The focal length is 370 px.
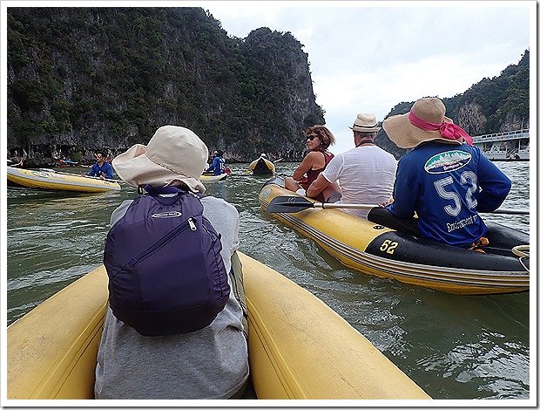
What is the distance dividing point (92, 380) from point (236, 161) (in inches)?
1620

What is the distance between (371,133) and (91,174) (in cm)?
784

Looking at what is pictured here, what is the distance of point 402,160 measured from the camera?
220cm

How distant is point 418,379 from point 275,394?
0.78 m

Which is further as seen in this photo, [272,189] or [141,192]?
[272,189]

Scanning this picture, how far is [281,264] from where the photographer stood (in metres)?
3.05

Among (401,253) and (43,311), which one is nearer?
(43,311)

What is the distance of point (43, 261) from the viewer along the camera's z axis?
304 centimetres

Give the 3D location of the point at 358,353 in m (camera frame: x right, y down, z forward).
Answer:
(0.26, 0.43, 1.08)

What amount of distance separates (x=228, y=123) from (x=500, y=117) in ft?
97.8

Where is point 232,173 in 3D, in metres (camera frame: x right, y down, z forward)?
(-1.71, -1.44, 16.78)

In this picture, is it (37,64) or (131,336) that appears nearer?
(131,336)

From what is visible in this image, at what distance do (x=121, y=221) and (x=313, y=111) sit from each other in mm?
54370

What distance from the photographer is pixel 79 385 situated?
1082 millimetres

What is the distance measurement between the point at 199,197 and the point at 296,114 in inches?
1978

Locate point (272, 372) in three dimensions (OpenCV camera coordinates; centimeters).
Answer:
(1, 49, 109)

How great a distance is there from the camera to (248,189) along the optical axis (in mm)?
9188

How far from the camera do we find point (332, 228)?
10.6 feet

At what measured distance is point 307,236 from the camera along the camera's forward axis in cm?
380

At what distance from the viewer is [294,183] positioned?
506 centimetres

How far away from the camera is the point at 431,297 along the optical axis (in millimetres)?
2295

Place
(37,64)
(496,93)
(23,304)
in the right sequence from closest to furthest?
(23,304) < (37,64) < (496,93)

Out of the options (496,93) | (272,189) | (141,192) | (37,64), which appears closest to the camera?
(141,192)
